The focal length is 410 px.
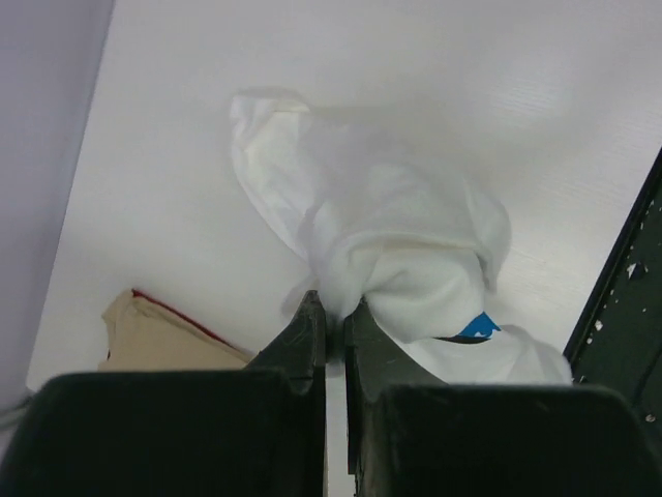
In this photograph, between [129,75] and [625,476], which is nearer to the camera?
[625,476]

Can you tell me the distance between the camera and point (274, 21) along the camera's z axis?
0.495m

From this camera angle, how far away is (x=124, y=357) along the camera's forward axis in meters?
0.533

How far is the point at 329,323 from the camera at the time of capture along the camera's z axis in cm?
11.1

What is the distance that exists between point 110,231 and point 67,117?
177mm

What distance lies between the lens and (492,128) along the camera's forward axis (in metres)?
0.430

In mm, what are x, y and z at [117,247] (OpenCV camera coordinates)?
(-321, -2, 589)

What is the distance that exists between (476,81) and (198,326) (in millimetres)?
462

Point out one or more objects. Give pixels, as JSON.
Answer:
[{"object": "white t-shirt", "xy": [392, 238]}]

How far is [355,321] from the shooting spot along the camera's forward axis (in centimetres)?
11.0

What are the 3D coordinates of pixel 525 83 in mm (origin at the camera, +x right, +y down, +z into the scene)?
(198, -173, 418)

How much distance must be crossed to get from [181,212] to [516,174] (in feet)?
1.388

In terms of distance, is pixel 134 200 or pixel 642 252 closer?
pixel 642 252

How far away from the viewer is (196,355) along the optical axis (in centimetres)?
51.5

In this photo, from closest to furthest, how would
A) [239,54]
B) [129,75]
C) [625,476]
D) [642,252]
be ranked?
1. [625,476]
2. [642,252]
3. [239,54]
4. [129,75]

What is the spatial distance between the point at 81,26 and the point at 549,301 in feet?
2.293

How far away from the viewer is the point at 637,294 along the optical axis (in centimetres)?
39.8

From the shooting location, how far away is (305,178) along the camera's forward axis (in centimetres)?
49.4
